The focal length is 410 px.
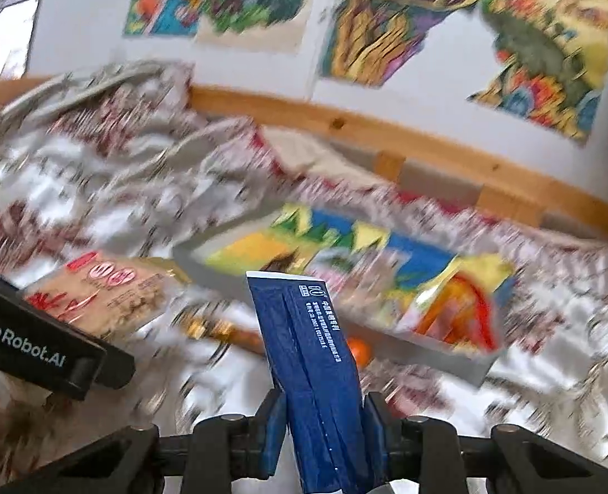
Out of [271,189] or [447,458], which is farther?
[271,189]

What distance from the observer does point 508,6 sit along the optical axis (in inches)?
24.10

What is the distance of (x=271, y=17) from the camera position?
0.78 m

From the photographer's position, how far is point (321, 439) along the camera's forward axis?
0.12 metres

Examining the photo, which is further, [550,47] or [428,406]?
[550,47]

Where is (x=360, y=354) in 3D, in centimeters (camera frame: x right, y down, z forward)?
(4.8, 9.0, 33.9)

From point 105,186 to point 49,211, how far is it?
13.3 centimetres

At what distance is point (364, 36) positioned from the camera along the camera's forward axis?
72.9 centimetres

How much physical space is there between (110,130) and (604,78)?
0.87m

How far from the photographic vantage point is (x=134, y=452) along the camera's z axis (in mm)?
72

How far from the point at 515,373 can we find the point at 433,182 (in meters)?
0.42

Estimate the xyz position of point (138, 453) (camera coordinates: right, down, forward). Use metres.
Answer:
(-0.034, 0.041, 0.072)

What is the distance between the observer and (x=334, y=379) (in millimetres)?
137

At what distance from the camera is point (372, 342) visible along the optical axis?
35.2 cm

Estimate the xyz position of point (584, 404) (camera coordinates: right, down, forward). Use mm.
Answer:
(249, 132, 287)

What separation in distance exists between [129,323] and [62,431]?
0.11m

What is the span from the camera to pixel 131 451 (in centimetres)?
7.2

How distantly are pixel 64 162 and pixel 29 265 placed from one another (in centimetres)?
24.7

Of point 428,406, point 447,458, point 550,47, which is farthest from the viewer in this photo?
point 550,47

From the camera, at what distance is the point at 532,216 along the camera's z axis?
634 millimetres

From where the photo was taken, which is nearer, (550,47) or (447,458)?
(447,458)

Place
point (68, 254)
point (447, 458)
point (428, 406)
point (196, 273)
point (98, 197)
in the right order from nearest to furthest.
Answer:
point (447, 458) < point (428, 406) < point (68, 254) < point (196, 273) < point (98, 197)

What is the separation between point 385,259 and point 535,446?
38.7 cm
